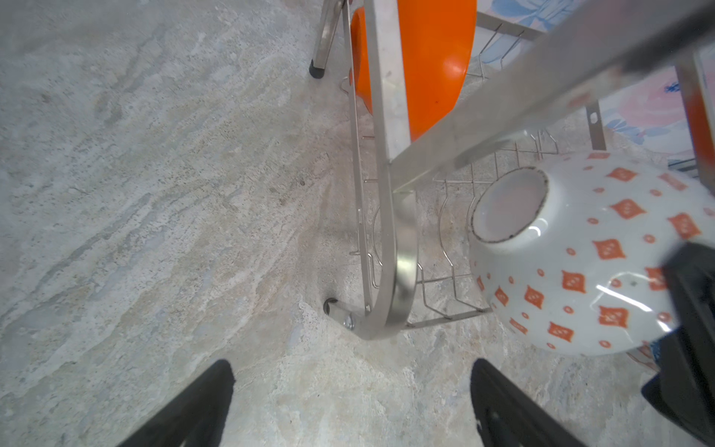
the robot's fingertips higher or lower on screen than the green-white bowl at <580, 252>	lower
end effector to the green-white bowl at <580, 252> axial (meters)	0.04
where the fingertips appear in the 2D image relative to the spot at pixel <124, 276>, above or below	below
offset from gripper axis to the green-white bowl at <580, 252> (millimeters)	106 right, 28 up
